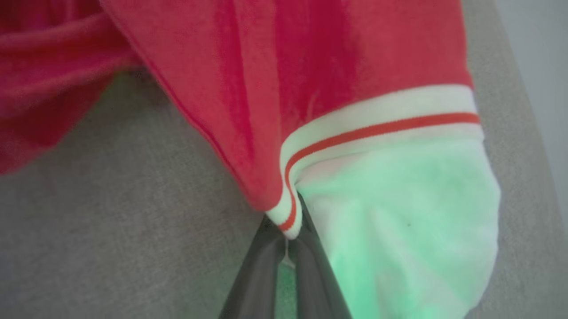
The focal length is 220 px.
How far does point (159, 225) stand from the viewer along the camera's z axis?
0.272 feet

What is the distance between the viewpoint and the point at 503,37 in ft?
0.480

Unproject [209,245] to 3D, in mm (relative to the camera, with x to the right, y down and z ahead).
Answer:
(-30, 35, 88)

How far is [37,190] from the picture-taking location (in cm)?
7.5

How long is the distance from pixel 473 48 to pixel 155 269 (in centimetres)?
20.7

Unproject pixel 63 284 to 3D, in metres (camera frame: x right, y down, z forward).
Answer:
(-0.081, 0.046, 0.076)

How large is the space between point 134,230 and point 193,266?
0.026 meters

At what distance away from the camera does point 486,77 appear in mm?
135

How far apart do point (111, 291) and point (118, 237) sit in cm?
2.1

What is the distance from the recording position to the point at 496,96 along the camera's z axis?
0.449ft

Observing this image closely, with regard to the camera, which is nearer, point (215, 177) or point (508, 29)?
point (215, 177)

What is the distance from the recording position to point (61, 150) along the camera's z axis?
7.7cm

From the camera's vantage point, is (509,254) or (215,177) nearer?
(215,177)

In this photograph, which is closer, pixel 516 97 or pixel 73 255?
pixel 73 255

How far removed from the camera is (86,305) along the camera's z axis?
3.05 inches

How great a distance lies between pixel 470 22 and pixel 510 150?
0.287ft

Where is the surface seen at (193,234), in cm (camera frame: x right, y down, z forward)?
(-3.6, 3.0, 8.7)

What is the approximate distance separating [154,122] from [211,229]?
4.9 centimetres

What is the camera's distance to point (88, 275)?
7.8cm

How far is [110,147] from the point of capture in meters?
0.082
